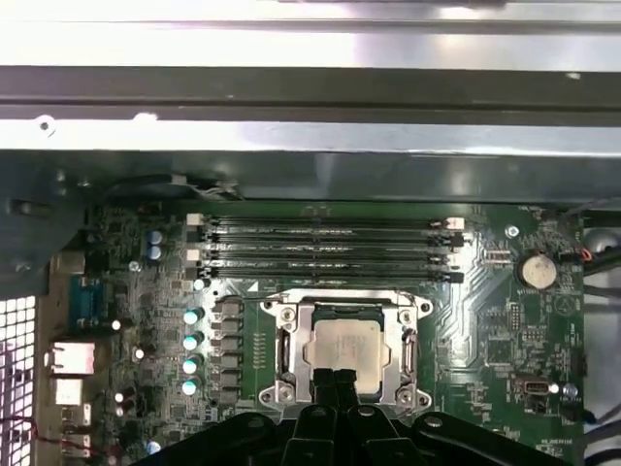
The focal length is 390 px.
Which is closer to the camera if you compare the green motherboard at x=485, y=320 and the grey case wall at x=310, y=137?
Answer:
The grey case wall is nearer.
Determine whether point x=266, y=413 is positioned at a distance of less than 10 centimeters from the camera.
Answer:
no
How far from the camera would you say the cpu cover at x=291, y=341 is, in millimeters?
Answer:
Depth: 225 millimeters.
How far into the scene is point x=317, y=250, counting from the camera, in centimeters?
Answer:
I'd say 23.1 centimeters.
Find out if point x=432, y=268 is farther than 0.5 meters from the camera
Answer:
no
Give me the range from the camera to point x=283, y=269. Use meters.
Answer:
Around 0.231 meters.
